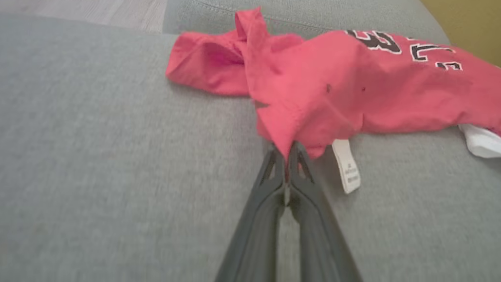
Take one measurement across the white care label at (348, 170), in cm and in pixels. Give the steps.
Actual size: about 3.1 cm
Opposite edges: (340, 139), (354, 190)
Apparent size = sqrt((354 - 340)^2 + (190 - 139)^2) = 53 px
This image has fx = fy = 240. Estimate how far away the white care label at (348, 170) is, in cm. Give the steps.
Distance from the camera = focal length * actual size / apparent size = 240 * 3.1 / 53 = 14.0 cm
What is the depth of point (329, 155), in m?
0.159
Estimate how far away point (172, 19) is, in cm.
37.1
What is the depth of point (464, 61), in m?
0.251
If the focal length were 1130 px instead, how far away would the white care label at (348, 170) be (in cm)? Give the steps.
Distance from the camera = focal length * actual size / apparent size = 1130 * 3.1 / 53 = 66.1 cm
